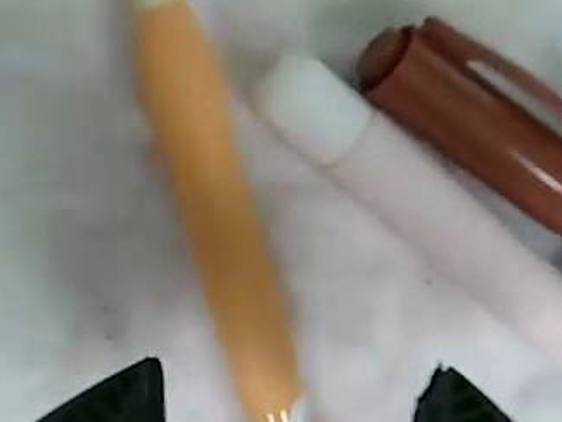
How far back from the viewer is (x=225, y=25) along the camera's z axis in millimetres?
121

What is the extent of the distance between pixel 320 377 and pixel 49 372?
0.159 ft

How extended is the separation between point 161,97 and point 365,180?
35 millimetres

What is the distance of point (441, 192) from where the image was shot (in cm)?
13.0

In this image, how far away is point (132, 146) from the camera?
125 millimetres

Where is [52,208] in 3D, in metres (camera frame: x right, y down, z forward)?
(-0.036, -0.001, 0.122)

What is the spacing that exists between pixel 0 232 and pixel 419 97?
69 millimetres

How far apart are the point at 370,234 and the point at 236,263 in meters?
0.025

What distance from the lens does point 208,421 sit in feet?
0.452

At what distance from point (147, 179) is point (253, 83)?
2.3 centimetres

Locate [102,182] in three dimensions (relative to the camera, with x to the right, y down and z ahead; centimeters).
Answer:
(-2.8, -0.5, 12.2)

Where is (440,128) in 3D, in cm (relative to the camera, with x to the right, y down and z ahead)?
(2.5, -1.3, 12.8)

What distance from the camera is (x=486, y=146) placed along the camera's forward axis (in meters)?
0.128

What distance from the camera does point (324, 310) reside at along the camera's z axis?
0.455 feet

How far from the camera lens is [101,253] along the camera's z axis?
0.125 metres

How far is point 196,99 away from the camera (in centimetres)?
12.2

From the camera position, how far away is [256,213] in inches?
5.20

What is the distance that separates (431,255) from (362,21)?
0.040 meters
